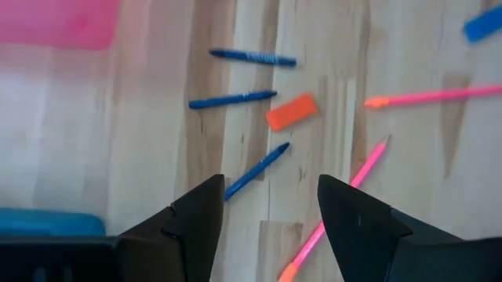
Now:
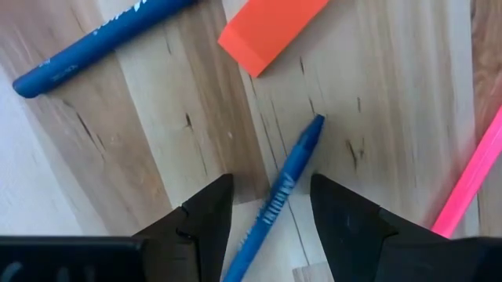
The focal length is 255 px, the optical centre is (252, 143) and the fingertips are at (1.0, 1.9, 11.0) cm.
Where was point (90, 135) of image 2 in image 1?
[202, 130]
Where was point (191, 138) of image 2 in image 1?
[241, 148]
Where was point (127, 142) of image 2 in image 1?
[215, 138]
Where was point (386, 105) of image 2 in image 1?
[318, 157]
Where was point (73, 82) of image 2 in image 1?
[206, 109]
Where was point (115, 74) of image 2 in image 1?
[222, 111]
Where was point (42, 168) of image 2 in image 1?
[176, 135]
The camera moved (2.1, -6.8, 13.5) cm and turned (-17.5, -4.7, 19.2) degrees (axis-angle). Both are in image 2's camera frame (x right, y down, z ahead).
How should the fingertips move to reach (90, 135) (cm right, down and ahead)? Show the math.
Same point in image 1: (202, 130)
Lens distortion: small
Without the rotation = (202, 130) rotated by (17.5, 4.7, -19.2) degrees = (206, 65)
Parallax in x = 206 − 90 = 116 px
Pixels from centre = 206 − 252 = -46 px
Depth = (focal length × move right − pixels from centre × move ahead) / parallax = (255 × 2.1 − (-46) × 13.5) / 116 = (535.5 − (-621)) / 116 = 1156.5 / 116 = 10.0 cm
Right of the camera = (x − centre x) × depth / focal length = (90 − 252) × 10.0 / 255 = -6.4 cm
Down from the camera = (y − centre y) × depth / focal length = (135 − 143) × 10.0 / 255 = -0.3 cm
Offset = (right, down, depth) − fingertips = (-6.4, -0.3, 10.0) − (1.0, 1.9, 11.0) = (-7.4, -2.2, -1.0) cm
Would closing now pinch that exact spot? no
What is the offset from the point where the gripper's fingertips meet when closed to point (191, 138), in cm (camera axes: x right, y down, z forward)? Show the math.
Same point in image 1: (241, 148)
Lens distortion: small
Without the rotation = (241, 148) rotated by (17.5, 4.7, -19.2) degrees = (251, 70)
Parallax in y = 70 − 138 = -68 px
Pixels from centre = 70 − 143 = -73 px
Depth = (focal length × move down − pixels from centre × move ahead) / parallax = (255 × (-6.8) − (-73) × 13.5) / (-68) = (-1734 − (-985.5)) / (-68) = -748.5 / (-68) = 11.0 cm
Right of the camera = (x − centre x) × depth / focal length = (191 − 252) × 11.0 / 255 = -2.6 cm
Down from the camera = (y − centre y) × depth / focal length = (138 − 143) × 11.0 / 255 = -0.2 cm
Offset = (right, down, depth) − fingertips = (-2.6, -0.2, 11.0) − (1.0, 1.9, 11.0) = (-3.6, -2.1, 0.0) cm
Would closing now pinch that exact spot? no
